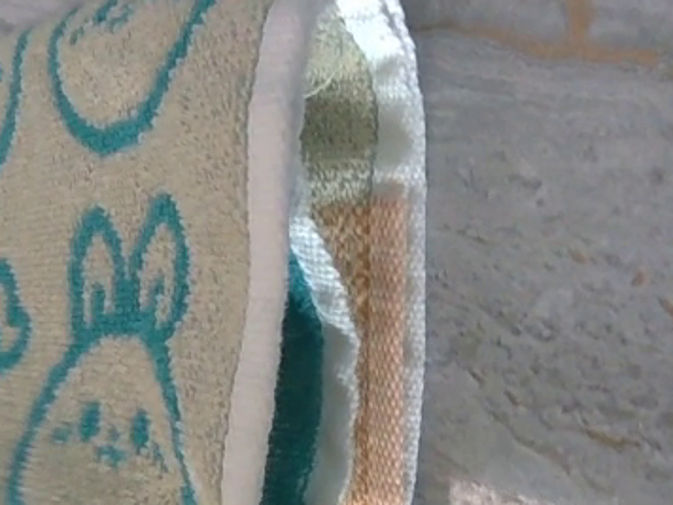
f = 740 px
> Which is farther away in this picture, the spot at (50, 409) or the spot at (256, 330)?
the spot at (50, 409)
> Find the distance between the spot at (583, 182) and the camera.
12.2 cm
> How far does the spot at (258, 67) lie from the point of view of this shot?
10.7 cm
> From where this photo was taken, how far away is the spot at (322, 208)?
12.5 cm
> What's the distance from my viewpoint to the spot at (365, 498)?
13.1 cm
> If I'm looking through this camera, how far away is the spot at (486, 383)?
13.1 cm
